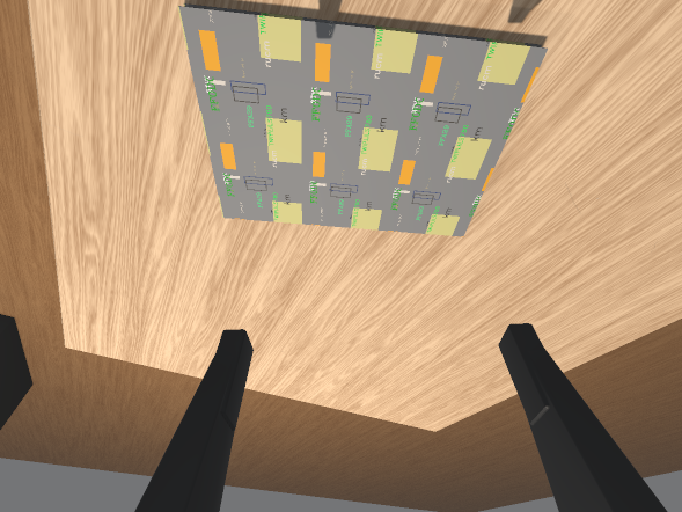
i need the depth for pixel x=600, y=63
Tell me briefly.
The camera is separated from pixel x=600, y=63 by 203 millimeters.
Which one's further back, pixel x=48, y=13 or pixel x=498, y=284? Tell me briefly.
For pixel x=48, y=13 versus pixel x=498, y=284, the deeper object is pixel x=498, y=284.
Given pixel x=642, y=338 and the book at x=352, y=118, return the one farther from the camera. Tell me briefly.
Of pixel x=642, y=338 and the book at x=352, y=118, the camera is farther from pixel x=642, y=338.
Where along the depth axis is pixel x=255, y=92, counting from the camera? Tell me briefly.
Seen from the camera, pixel x=255, y=92 lies at a depth of 210 millimeters.
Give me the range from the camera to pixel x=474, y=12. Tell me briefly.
Relative to the camera, pixel x=474, y=12 sits at a depth of 188 millimeters.
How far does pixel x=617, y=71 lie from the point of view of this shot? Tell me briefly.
Pixel x=617, y=71 appears at a camera distance of 205 millimeters.
